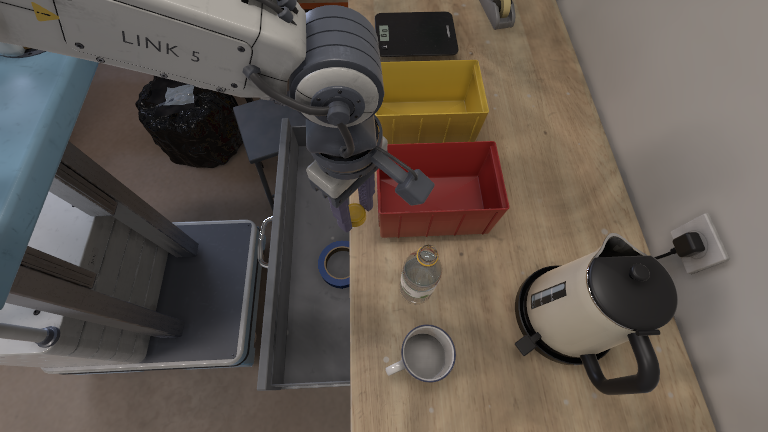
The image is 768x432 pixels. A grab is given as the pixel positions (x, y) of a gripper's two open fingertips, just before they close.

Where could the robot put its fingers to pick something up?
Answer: [[404, 376], [419, 323]]

